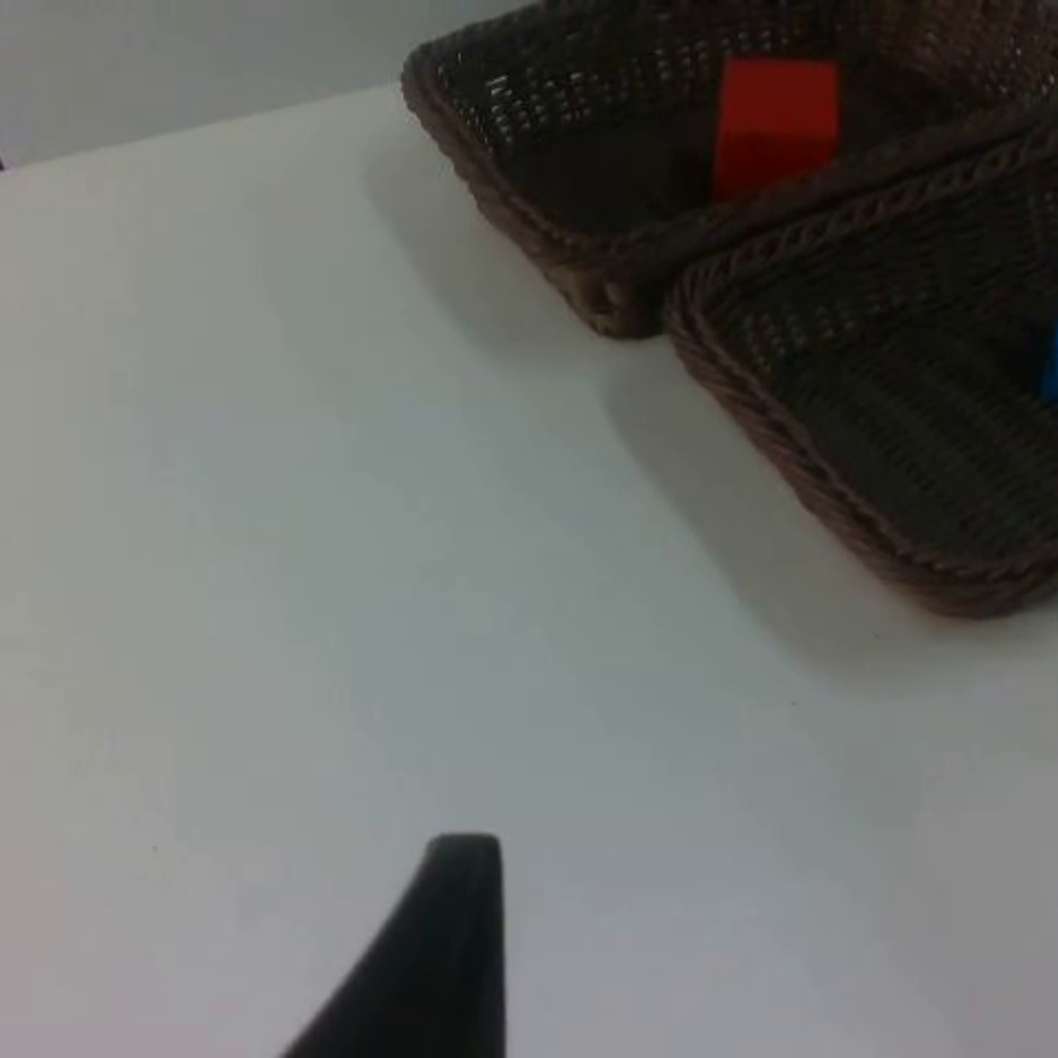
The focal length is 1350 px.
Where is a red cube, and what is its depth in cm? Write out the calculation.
Location: (779, 115)
Edges: (719, 130), (838, 130)
Size in pixels = 838 - 719 = 119 px
True size: about 5.0 cm
Distance = focal length * true size / size in pixels = 1350 * 5.0 / 119 = 56.7 cm
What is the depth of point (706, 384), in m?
0.491
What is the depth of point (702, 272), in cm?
52.4
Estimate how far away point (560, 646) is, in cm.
49.2
